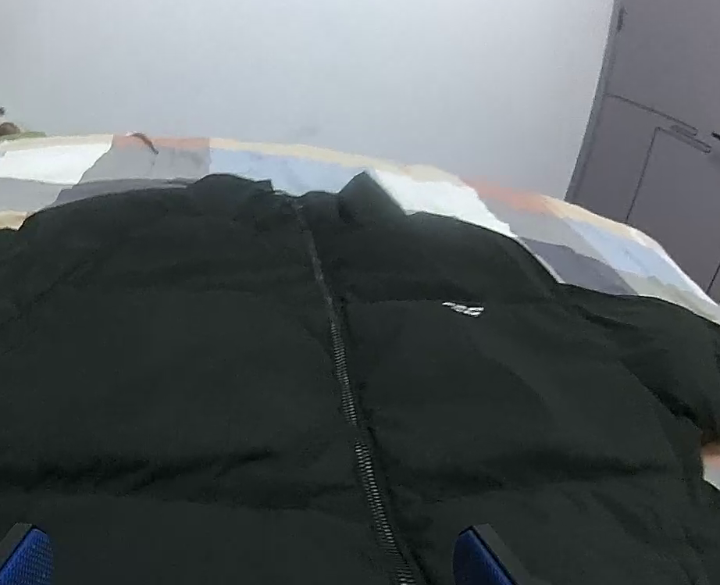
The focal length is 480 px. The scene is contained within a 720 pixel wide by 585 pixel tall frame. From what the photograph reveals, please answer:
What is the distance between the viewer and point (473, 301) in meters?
0.36

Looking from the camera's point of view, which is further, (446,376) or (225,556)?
(446,376)

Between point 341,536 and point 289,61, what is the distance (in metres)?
1.65

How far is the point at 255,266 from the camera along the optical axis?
1.125 feet

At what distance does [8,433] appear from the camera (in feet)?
0.55

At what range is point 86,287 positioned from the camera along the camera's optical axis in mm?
274

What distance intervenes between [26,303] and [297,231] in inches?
8.82

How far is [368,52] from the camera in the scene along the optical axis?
5.150 ft

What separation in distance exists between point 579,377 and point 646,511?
10.6 centimetres

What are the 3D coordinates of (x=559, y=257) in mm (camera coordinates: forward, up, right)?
(632, 58, 279)

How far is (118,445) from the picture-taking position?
7.13 inches

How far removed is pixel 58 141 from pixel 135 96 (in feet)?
3.12

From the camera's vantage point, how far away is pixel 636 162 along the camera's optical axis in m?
1.57

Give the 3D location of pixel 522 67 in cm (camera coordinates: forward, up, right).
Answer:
(167.3, 89.1, 67.1)

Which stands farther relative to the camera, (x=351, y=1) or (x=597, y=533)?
(x=351, y=1)

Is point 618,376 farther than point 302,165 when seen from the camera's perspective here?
No

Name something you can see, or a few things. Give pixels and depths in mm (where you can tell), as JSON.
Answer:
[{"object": "large black puffer jacket", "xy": [247, 426], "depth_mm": 213}, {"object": "grey door", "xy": [693, 74]}, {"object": "patchwork bed", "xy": [76, 164], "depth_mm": 585}]

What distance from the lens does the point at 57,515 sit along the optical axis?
14.1 centimetres
